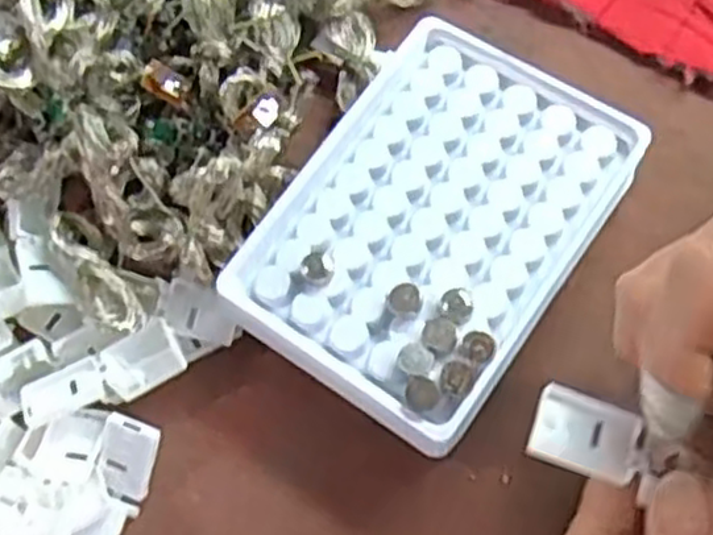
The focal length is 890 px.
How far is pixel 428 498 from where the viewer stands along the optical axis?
0.301m

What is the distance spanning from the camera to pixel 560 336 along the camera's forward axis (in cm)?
31.6

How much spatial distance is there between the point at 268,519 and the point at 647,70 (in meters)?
0.225

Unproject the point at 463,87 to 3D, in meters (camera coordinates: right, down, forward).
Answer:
(0.039, -0.066, 0.323)

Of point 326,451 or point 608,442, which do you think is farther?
point 326,451

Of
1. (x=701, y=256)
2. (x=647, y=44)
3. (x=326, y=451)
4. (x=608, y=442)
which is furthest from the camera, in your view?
(x=647, y=44)

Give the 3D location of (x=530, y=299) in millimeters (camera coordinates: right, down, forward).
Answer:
(58, 11, 294)

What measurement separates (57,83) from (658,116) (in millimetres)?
227

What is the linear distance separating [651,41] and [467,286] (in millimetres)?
139

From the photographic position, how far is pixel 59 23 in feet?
1.094

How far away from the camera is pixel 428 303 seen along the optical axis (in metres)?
0.292

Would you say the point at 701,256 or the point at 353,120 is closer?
the point at 701,256

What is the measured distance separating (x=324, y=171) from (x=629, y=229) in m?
0.116

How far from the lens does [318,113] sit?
1.188 feet

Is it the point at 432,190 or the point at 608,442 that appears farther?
the point at 432,190

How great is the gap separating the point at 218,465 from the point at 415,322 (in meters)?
0.089

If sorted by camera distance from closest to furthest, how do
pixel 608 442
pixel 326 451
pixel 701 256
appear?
pixel 701 256
pixel 608 442
pixel 326 451

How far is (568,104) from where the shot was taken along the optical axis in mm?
315

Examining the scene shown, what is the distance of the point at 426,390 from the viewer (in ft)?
0.920

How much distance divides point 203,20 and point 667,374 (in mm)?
219

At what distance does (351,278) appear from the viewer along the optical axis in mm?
301

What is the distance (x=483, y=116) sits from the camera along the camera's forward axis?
317 millimetres

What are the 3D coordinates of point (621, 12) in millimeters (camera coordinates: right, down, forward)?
(107, -103, 357)
